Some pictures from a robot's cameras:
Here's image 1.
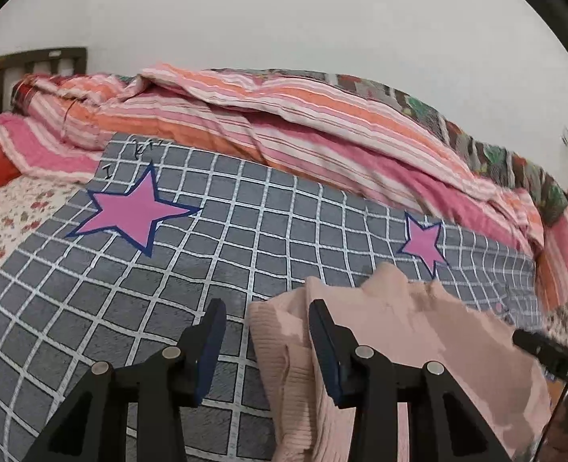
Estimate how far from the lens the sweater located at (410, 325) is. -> About 22.6 cm.
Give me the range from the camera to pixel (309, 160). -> About 38.9 cm.
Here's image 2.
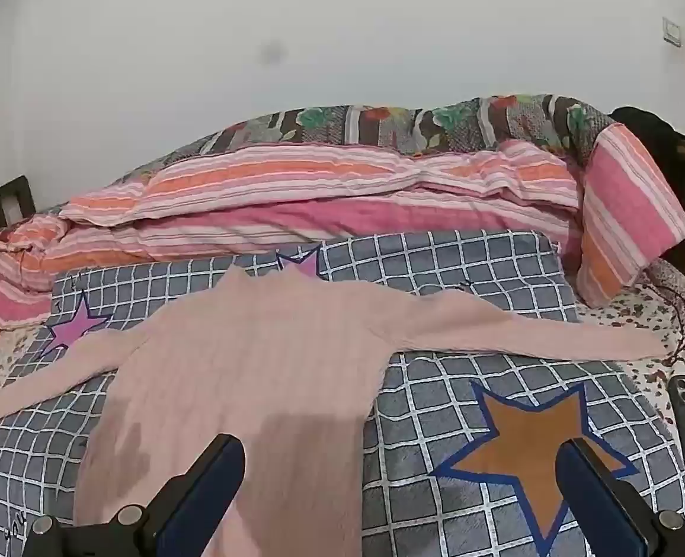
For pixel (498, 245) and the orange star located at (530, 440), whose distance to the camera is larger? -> Pixel (498, 245).
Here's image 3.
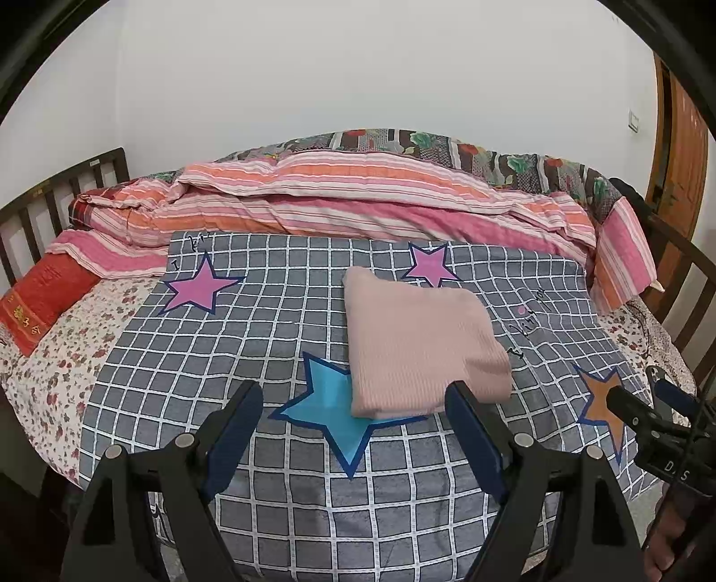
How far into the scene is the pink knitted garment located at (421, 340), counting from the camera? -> About 34.2 cm.
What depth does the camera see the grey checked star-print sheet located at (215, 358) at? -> About 35.0 cm.
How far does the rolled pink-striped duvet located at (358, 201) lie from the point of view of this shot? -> About 53.6 cm.
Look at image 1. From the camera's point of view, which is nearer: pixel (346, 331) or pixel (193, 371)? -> Pixel (193, 371).
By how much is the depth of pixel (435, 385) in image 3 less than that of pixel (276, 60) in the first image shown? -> 23.6 cm.
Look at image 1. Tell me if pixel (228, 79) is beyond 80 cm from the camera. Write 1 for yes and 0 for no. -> 0
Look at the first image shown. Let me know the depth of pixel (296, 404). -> About 12.1 cm.
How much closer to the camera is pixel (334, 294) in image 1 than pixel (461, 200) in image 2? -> 34.2 cm.
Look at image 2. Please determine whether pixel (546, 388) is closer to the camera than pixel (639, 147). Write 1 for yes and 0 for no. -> 1
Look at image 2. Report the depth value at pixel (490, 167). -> About 59.2 cm.
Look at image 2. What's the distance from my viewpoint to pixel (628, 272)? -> About 41.5 cm.
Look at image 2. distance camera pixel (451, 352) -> About 41.1 cm.
